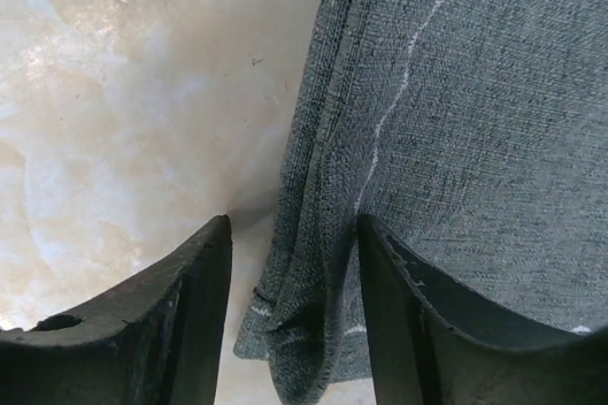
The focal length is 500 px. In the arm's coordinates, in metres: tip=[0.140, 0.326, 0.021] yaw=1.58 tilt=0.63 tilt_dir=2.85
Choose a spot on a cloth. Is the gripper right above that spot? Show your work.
Cloth: pixel (546, 113)
Going straight down, the gripper lands at: (295, 224)
Offset right in the image ≈ 0.082 m
Offset up in the image ≈ 0.031 m
Image right, in the arm's axes = (cos(yaw), sin(yaw)) = (cos(1.58), sin(1.58)) = (-0.009, 1.000)
Image up, in the arm's axes = (-sin(yaw), cos(yaw)) = (-1.000, -0.009)
Move = offset right × image right + offset up × image up = 0.082 × (-0.009, 1.000) + 0.031 × (-1.000, -0.009) = (-0.032, 0.082) m
New position = tip + move = (0.140, 0.326) + (-0.032, 0.082) = (0.108, 0.408) m
Distance to move = √((-0.032)² + 0.082²) = 0.088 m
Lined up (within 0.02 m)? 0.088 ≥ 0.02, so no
